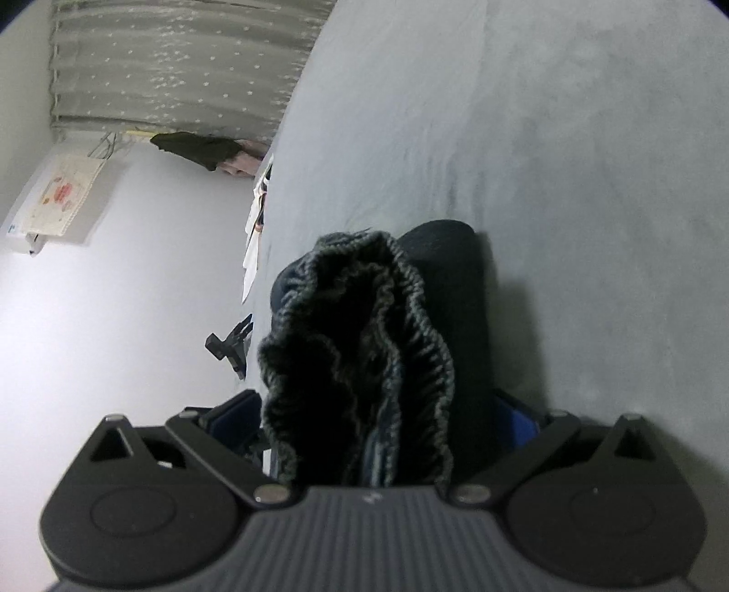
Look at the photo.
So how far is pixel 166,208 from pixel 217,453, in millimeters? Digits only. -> 2638
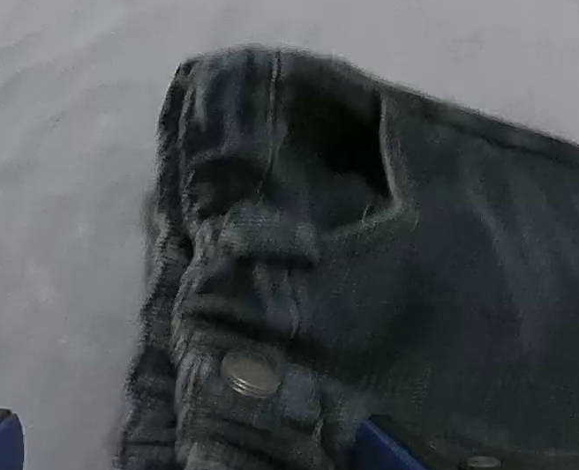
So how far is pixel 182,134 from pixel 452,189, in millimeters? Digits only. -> 115
